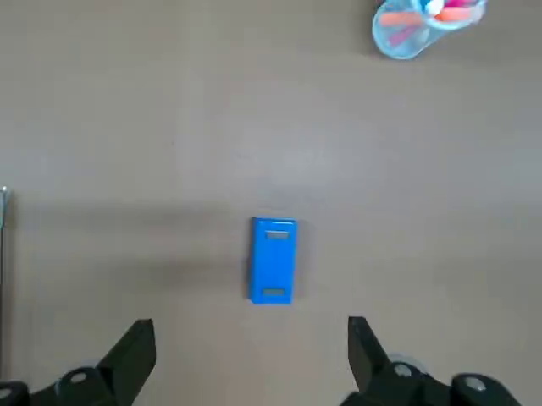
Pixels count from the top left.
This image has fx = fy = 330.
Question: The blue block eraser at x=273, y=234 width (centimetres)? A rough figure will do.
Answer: Probably around 5 centimetres.

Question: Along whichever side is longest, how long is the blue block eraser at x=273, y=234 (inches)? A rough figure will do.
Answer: 4 inches or so.

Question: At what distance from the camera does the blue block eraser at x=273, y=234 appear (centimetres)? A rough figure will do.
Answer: I'd say 41 centimetres.

